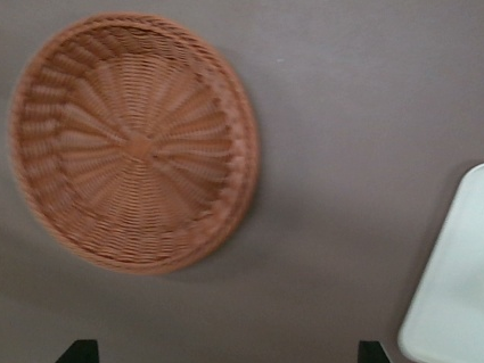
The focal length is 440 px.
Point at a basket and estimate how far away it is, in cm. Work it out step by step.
Pixel: (133, 126)
Edges: (133, 14), (133, 272)
Size in pixels = 272 - 14 = 258 px
Physical size ≈ 28.9 cm
Distance from the camera = focal length · physical size / size in pixels = 440 · 28.9 / 258 = 49.3 cm
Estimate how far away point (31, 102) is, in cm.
50.7
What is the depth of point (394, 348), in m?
0.572
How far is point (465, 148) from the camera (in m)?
0.510
